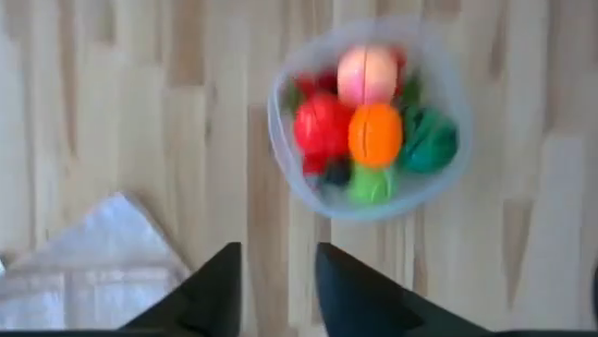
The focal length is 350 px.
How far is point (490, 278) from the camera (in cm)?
37.3
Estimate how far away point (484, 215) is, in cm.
37.0
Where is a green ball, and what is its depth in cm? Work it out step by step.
Pixel: (430, 134)
Edge pixels: (426, 173), (432, 108)
Apparent size = sqrt((432 - 426)^2 + (173 - 108)^2) = 65 px
Actual size ≈ 5.7 cm
Depth = focal length * actual size / apparent size = 350 * 5.7 / 65 = 30.7 cm
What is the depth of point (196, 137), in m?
0.368
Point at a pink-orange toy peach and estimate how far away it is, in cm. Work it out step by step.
Pixel: (367, 69)
Edge pixels: (338, 76), (397, 76)
Apparent size = 397 - 338 = 59 px
Actual size ≈ 5.1 cm
Depth = focal length * actual size / apparent size = 350 * 5.1 / 59 = 30.3 cm
